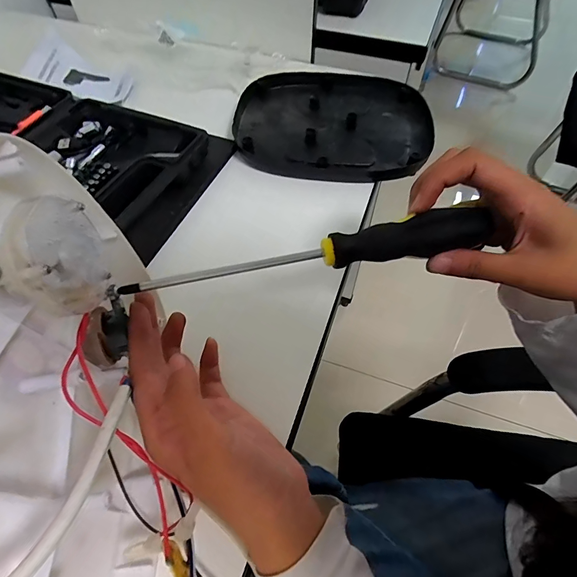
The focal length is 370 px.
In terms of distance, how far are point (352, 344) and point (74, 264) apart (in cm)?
90.2

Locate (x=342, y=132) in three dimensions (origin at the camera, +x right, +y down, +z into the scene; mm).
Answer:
(64, -184, 439)

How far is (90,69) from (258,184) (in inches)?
12.55

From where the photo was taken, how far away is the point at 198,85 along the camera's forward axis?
0.51 meters

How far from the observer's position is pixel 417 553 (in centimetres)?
35.9

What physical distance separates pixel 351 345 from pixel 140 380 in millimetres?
852

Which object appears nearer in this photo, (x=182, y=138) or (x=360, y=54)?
(x=182, y=138)

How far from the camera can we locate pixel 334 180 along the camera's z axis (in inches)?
15.57

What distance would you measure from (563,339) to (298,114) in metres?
0.36

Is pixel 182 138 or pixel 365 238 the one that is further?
pixel 182 138

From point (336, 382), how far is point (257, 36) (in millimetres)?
875

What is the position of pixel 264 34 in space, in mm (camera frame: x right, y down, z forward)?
(-34, -362, 532)

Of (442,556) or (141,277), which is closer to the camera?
(141,277)

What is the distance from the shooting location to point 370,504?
0.42 meters

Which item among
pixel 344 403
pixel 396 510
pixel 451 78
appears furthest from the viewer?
pixel 451 78

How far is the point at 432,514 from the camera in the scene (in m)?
0.39

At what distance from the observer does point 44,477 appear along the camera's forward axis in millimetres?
172

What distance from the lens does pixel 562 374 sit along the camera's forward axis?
0.31m

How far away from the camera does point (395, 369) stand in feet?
3.30

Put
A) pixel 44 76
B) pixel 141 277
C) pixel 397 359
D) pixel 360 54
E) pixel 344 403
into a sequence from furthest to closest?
pixel 344 403 → pixel 397 359 → pixel 360 54 → pixel 44 76 → pixel 141 277

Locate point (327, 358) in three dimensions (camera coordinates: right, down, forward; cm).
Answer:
(11.2, 20.0, 106.7)

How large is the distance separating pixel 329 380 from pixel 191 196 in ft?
2.80

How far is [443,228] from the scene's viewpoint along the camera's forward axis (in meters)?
0.22
